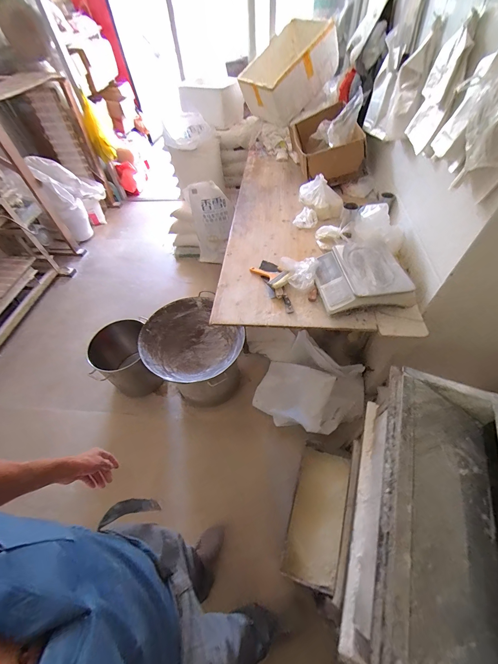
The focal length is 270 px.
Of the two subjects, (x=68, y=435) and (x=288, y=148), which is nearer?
(x=68, y=435)

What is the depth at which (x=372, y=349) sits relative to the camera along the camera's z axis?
151.3 centimetres

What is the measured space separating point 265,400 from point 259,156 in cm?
190.9

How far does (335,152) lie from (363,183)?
0.854ft

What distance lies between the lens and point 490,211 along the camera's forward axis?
2.402 feet

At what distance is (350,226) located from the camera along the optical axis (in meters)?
1.294

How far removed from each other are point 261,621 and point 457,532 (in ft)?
2.726

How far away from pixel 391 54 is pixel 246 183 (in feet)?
3.180

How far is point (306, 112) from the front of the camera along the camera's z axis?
7.137ft

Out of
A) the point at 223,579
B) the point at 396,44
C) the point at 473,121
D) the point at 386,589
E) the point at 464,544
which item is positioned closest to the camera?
the point at 386,589

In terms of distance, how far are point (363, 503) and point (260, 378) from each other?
0.966 meters

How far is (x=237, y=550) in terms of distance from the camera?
1.143 meters

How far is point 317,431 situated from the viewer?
1.360 metres

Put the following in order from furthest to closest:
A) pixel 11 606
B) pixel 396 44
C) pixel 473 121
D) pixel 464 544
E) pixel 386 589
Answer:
pixel 396 44
pixel 473 121
pixel 464 544
pixel 386 589
pixel 11 606

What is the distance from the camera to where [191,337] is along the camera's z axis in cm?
149.3

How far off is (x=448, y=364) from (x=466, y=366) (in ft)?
0.240

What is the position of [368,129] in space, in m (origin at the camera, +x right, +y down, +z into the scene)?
(0.703, -1.189, 1.568)

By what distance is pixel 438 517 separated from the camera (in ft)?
1.939

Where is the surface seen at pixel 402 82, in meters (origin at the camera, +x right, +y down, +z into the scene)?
(0.671, -1.092, 1.168)

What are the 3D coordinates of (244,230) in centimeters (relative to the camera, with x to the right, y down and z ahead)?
(-2.2, -55.2, 144.8)

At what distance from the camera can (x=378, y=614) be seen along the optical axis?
1.655ft

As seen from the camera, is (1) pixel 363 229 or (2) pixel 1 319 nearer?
(1) pixel 363 229

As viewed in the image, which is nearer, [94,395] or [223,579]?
[223,579]
